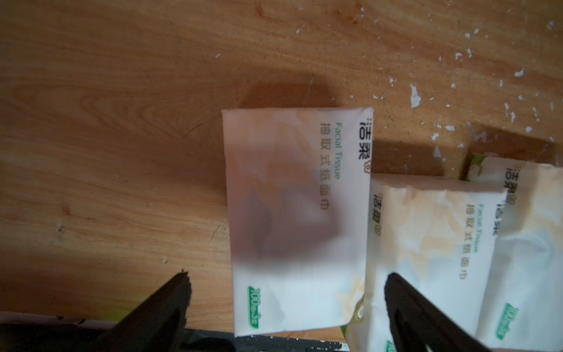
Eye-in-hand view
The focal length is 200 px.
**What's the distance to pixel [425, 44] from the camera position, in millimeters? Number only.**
163

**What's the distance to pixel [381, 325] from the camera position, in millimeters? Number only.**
134

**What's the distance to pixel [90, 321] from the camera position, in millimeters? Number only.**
167

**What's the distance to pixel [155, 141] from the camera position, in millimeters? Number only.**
152

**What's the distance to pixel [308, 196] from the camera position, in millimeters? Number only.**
115

